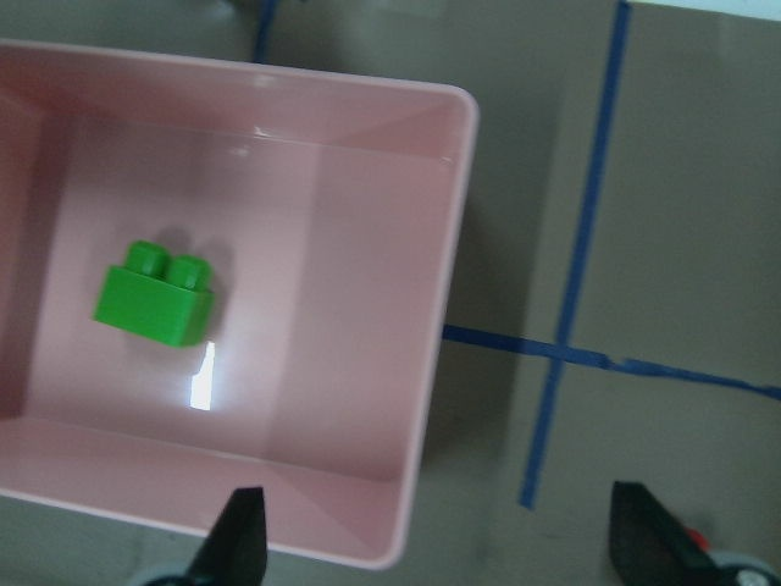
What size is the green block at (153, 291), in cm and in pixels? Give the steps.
Real size ≈ 6.6 cm
Endpoints: (107, 277), (210, 309)
Size in the image = √((210 - 107)² + (309 - 277)²) = 108 px
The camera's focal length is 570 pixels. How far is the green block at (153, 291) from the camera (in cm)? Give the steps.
Depth = focal length · real size / size in the image = 570 · 6.6 / 108 = 34.8 cm
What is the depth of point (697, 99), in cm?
36.5
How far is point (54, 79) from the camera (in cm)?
34.1
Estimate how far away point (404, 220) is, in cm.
38.1
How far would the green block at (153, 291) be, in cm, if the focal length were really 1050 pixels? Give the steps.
Depth = focal length · real size / size in the image = 1050 · 6.6 / 108 = 64.2 cm
